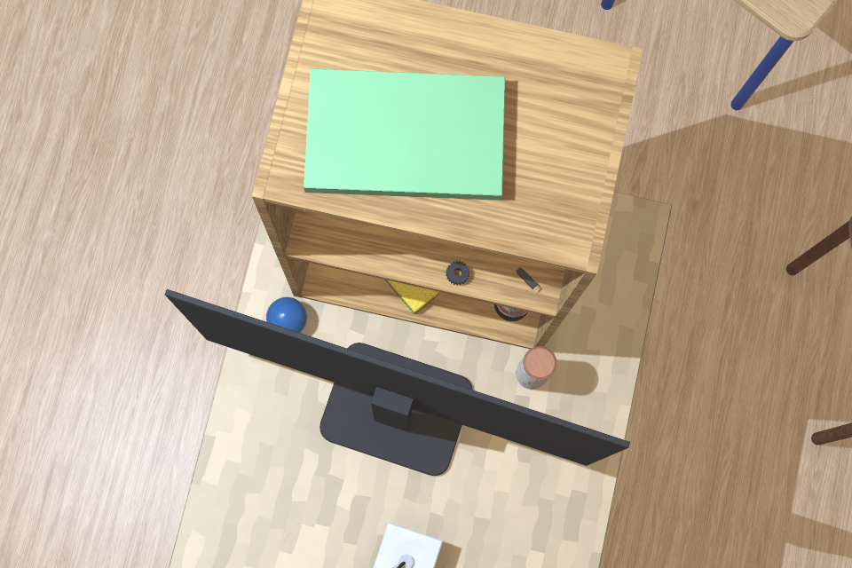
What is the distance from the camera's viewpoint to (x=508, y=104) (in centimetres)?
160.7

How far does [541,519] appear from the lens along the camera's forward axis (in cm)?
214.5

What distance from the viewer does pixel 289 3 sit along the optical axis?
308.5cm

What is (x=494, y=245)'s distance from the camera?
1573 mm

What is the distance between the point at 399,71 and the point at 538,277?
41.7cm

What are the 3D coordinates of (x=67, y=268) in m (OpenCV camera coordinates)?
(-0.795, -0.034, 2.955)

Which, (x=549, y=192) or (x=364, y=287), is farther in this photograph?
(x=364, y=287)

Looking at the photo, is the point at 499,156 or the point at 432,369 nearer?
the point at 499,156

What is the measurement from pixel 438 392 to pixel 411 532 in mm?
416

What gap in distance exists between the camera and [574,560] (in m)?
2.134

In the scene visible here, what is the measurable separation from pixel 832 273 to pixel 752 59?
52.9 centimetres

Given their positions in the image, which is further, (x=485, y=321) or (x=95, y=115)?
(x=95, y=115)

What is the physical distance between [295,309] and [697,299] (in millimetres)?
1161

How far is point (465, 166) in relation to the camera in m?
1.568

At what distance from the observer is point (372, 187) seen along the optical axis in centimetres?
156.1

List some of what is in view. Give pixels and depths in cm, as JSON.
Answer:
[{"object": "can", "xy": [536, 367], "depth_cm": 205.8}, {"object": "ball", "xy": [287, 314], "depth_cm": 213.4}]

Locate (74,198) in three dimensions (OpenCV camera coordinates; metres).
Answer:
(-0.789, -0.192, 2.986)

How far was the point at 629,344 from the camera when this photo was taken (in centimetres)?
220.3
